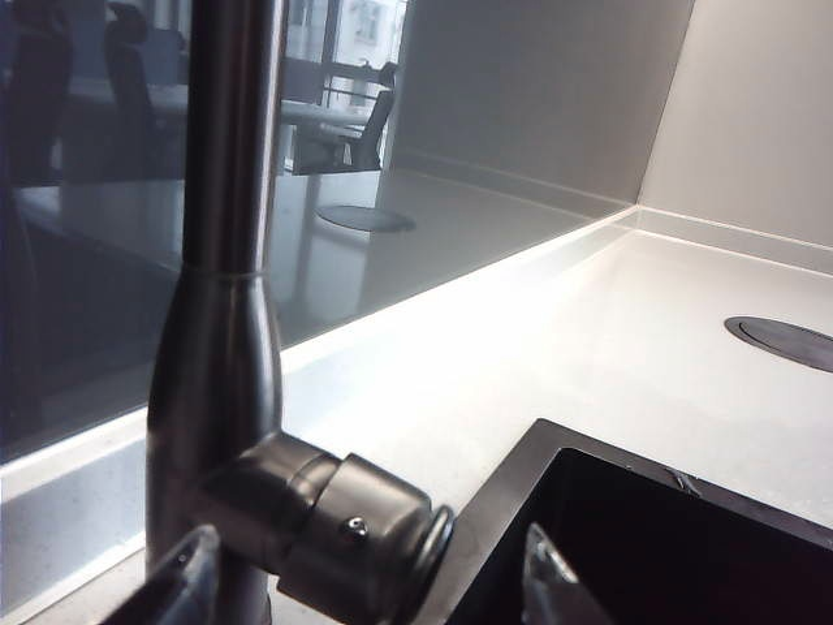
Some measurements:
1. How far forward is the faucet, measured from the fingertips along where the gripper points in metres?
0.048
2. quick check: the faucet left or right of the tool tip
left
